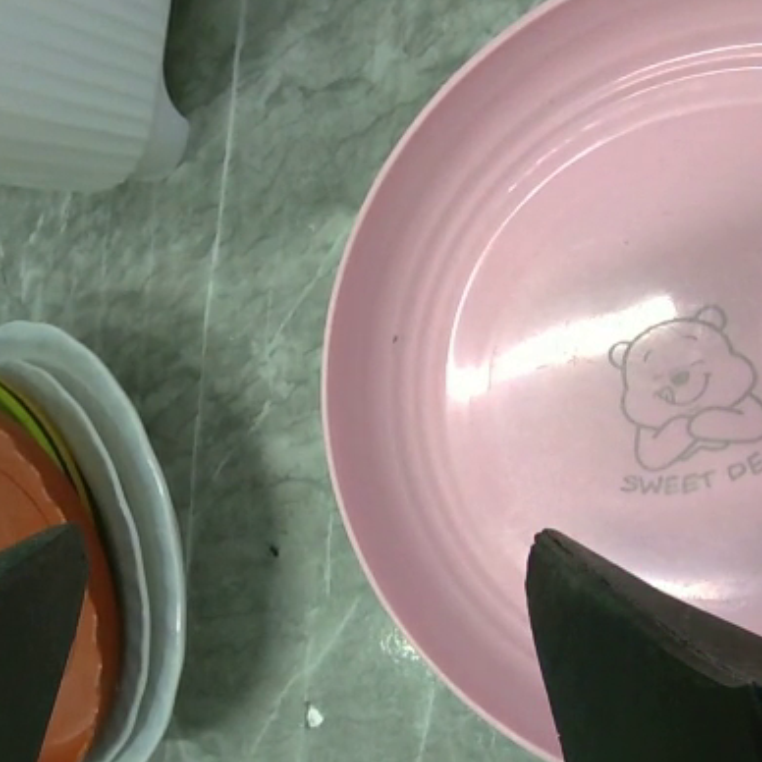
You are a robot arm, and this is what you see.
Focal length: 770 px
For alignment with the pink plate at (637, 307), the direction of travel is right.
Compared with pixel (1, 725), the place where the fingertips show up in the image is higher.
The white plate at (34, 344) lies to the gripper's left.
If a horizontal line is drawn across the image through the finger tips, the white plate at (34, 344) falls above it.
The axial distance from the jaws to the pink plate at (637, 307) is 8cm.
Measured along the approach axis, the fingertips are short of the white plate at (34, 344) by 16cm.
